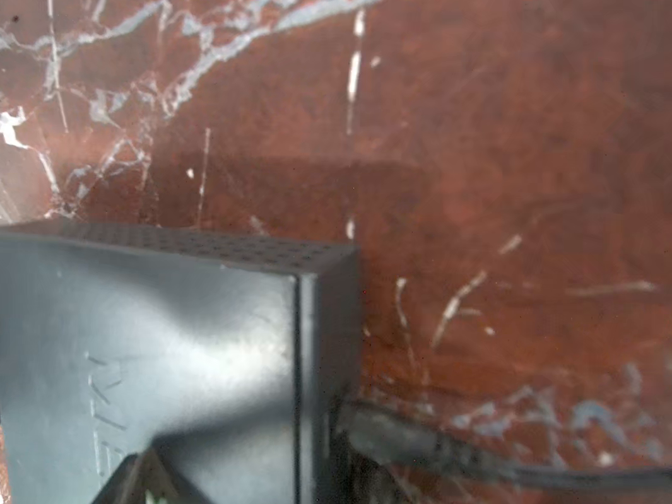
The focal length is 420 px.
**Question:** From where this photo was taken, how far away is the counter at <505, 80>? Tell me briefly.
**Answer:** Close to 0.08 metres.

**Question:** What distance is pixel <644, 395> from the camera at? Tell me briefly.
**Answer:** 0.08 metres.

**Question:** Give me the depth of pixel <433, 129>. Tell me briefly.
**Answer:** It's about 0.08 metres away.

**Question:** Need depth of pixel <324, 392> from the camera. Tell me briefly.
**Answer:** 0.08 metres, roughly.

